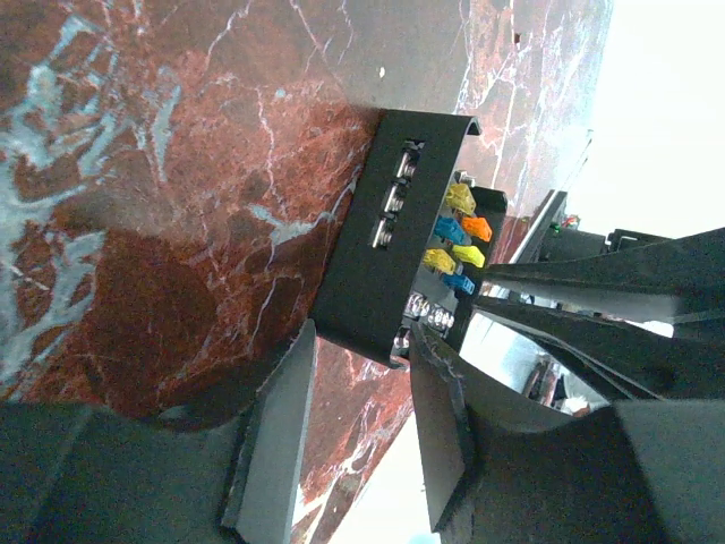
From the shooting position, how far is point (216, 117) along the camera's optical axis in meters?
0.10

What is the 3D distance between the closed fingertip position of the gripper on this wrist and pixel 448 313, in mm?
64

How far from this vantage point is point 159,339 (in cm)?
10.2

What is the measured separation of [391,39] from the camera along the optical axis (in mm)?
151

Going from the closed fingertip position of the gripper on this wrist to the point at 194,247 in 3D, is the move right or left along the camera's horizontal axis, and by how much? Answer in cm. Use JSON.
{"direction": "left", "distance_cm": 3.4}

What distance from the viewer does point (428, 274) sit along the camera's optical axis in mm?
169

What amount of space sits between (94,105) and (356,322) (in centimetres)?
9.0

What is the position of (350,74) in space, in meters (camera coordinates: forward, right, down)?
(0.136, -0.004, -0.062)

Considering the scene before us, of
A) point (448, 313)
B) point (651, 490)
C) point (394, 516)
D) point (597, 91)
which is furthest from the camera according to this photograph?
point (597, 91)

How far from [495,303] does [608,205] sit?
69.1cm

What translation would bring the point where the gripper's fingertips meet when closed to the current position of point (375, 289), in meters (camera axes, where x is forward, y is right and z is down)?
(-0.009, 0.010, -0.013)

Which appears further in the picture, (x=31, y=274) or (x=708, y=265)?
(x=708, y=265)

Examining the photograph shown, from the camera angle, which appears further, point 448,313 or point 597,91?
point 597,91

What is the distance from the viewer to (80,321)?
8.5 centimetres

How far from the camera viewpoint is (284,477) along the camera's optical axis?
95mm

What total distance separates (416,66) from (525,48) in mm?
153

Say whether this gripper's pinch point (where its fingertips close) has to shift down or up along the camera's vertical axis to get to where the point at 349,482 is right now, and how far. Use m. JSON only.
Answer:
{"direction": "down", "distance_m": 0.088}

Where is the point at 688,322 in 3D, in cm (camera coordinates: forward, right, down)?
(16.2, 12.0, 1.8)

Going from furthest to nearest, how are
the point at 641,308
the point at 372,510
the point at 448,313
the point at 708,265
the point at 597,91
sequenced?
the point at 597,91, the point at 372,510, the point at 448,313, the point at 641,308, the point at 708,265

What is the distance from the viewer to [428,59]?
0.18 meters

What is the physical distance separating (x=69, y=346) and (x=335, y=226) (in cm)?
8.7

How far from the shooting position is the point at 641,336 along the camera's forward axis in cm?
13.2

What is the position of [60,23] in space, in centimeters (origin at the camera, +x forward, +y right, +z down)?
(7.0, -4.8, -4.0)

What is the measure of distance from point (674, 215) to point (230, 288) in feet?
2.64

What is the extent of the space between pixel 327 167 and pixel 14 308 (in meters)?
0.09

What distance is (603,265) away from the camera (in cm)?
15.0

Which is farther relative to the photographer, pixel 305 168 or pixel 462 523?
pixel 305 168
